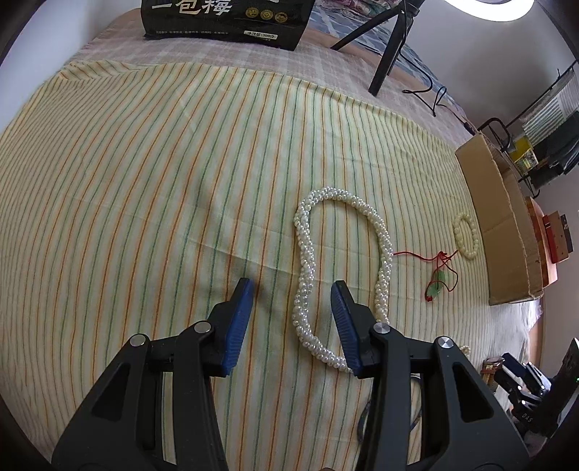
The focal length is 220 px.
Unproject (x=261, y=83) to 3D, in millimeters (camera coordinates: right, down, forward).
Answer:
(-28, -143, 185)

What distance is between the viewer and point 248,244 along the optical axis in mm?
127

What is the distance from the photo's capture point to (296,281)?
0.129 meters

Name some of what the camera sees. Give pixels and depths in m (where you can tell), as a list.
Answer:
- striped sheet (144,180): 0.117 m
- ring light (489,8)

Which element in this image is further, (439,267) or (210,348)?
(439,267)

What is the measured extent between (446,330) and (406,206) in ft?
0.404

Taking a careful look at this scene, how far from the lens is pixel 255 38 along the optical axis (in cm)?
21.8

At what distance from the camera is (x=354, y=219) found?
0.521 feet

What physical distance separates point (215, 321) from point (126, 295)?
0.204ft

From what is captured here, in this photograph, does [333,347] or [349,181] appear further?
[349,181]

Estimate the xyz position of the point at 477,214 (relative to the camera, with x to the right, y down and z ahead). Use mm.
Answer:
(266, -21, 234)

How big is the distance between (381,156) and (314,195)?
0.318 feet

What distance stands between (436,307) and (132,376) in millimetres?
211

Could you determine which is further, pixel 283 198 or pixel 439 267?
pixel 439 267

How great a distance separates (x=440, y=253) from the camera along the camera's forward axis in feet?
0.581

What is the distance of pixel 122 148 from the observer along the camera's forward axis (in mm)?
117

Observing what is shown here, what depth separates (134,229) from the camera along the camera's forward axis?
107 millimetres

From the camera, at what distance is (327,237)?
0.146 metres
